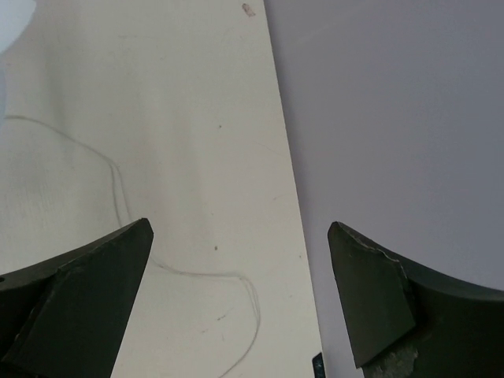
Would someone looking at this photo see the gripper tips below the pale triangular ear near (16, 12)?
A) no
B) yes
B
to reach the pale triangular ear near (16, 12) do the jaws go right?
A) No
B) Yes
A
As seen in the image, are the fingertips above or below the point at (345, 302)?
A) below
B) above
B
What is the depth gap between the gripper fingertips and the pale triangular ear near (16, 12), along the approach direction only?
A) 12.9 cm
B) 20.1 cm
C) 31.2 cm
C
